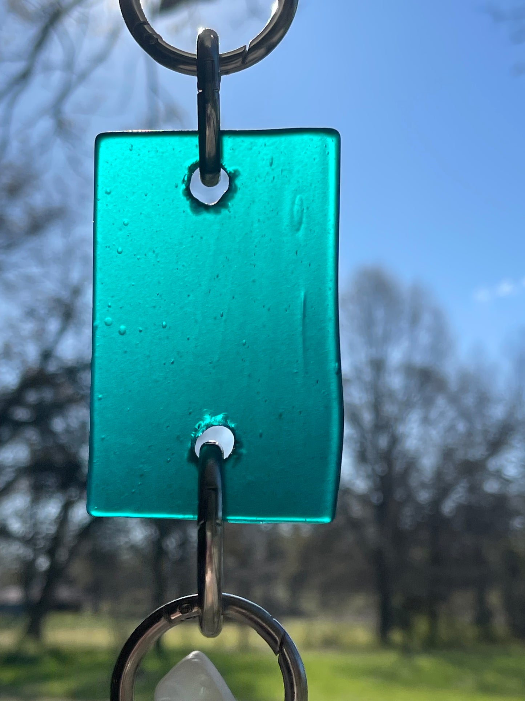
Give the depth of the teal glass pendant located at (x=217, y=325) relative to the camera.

13.7 cm.

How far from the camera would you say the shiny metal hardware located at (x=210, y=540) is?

Close to 12.4 cm.

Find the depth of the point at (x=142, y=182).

Approximately 14.0 cm.

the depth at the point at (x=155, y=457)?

Looks like 13.5 cm.

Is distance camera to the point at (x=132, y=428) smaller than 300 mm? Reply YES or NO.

YES

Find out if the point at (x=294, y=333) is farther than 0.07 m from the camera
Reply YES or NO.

YES

